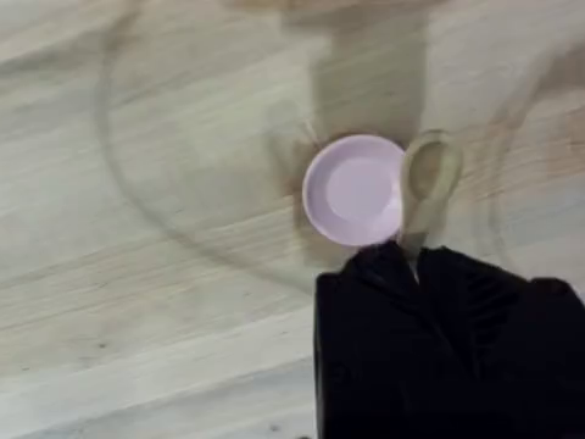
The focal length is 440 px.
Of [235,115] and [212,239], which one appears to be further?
[212,239]

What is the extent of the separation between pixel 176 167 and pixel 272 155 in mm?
66

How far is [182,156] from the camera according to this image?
0.303 meters

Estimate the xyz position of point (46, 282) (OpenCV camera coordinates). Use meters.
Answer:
(-0.182, 0.047, 0.335)

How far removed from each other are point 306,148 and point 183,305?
0.152m

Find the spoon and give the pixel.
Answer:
[428, 183]

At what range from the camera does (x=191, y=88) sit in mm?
288

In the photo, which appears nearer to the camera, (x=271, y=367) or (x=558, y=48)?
(x=558, y=48)

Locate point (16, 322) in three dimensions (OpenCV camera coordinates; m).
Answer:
(-0.211, 0.079, 0.347)

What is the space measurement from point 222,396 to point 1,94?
273 mm

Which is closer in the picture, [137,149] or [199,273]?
[137,149]

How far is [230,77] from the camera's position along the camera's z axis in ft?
0.938

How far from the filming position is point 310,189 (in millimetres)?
300

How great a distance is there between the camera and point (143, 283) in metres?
0.335

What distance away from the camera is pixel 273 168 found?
0.306 meters

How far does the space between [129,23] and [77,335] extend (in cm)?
23.3

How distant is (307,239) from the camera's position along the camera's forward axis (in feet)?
1.061

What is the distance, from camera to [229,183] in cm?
30.9
